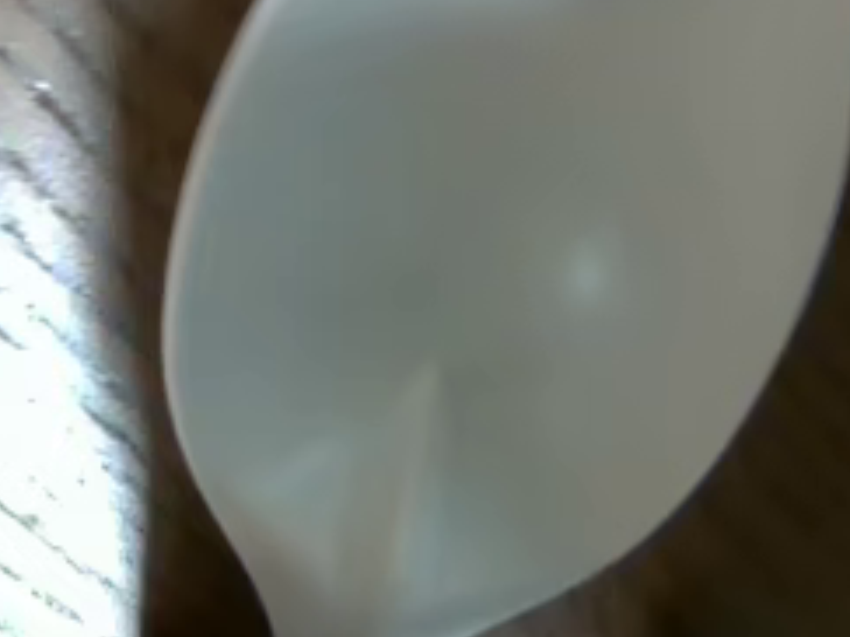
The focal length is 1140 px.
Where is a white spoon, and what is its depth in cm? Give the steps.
Location: (508, 204)
Opposite edges: (186, 175), (721, 442)
Apparent size = √((721 - 186)² + (442 - 175)²) = 598 px
Real size ≈ 3.9 cm
Distance from the camera = focal length × real size / apparent size = 1140 × 3.9 / 598 = 7.4 cm
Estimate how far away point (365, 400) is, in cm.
7.6
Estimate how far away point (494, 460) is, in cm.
7.8
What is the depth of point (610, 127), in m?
0.068
